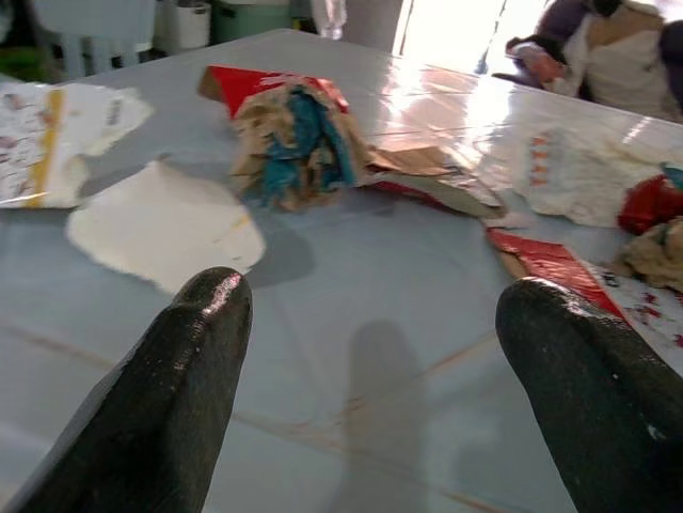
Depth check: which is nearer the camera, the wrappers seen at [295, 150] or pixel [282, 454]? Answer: pixel [282, 454]
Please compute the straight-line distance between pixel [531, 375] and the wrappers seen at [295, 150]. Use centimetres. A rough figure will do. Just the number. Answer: 18
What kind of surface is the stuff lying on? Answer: A shiny, pale blue-grey surface with brownish streaks
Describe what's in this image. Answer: Two dark gripper fingers point toward torn and crumpled scraps of wrapper and paper scattered on a glossy pale surface, with part of a person in the bright background.
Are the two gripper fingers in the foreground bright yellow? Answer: No, the gripper fingers are black.
